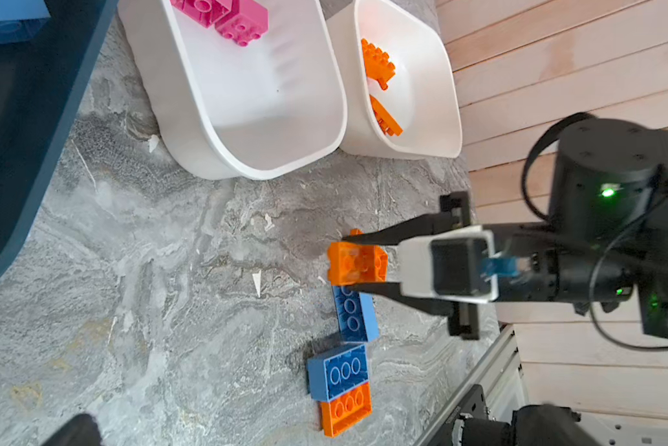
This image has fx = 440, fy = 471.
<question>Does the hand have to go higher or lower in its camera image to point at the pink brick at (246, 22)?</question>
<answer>Up.</answer>
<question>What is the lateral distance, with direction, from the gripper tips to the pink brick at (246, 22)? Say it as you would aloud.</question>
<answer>Left: five centimetres.</answer>
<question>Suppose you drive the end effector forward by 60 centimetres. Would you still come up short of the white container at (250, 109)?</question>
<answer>No.</answer>
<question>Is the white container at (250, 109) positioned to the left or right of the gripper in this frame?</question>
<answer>Left.</answer>
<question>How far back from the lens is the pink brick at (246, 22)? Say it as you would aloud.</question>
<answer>Thirty-five centimetres.</answer>
